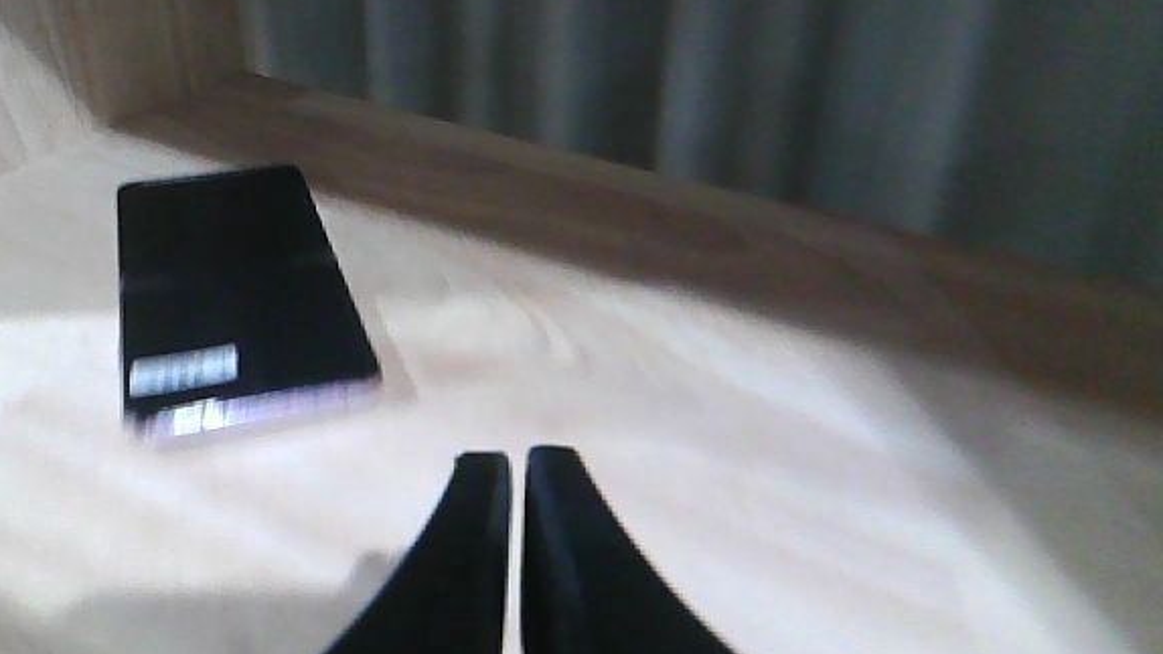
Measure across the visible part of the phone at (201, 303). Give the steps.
Actual span: about 7.9 cm
Edges: (121, 314), (348, 284)
Span in pixels = sqrt((348 - 121)^2 + (314 - 284)^2) = 229 px
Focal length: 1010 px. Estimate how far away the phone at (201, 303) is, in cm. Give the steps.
Depth = focal length * actual span / span in pixels = 1010 * 7.9 / 229 = 34.8 cm
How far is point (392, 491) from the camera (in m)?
0.290
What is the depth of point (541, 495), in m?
0.103
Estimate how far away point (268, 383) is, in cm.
32.0
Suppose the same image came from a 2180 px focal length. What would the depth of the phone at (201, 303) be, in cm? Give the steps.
Depth = focal length * actual span / span in pixels = 2180 * 7.9 / 229 = 75.2 cm
